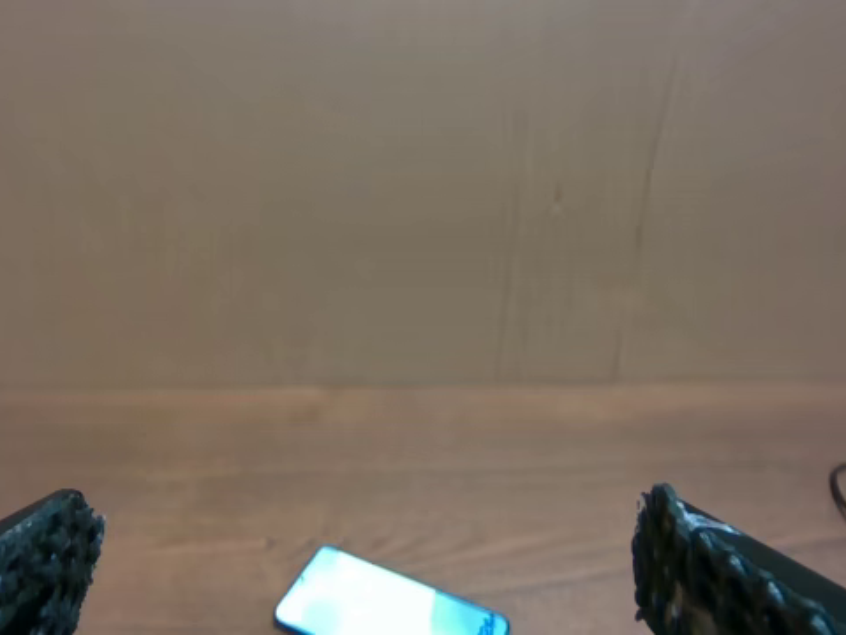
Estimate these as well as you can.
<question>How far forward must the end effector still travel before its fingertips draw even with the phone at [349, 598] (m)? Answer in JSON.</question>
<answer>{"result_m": 0.22}</answer>
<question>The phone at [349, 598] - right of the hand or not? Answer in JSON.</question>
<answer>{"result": false}</answer>
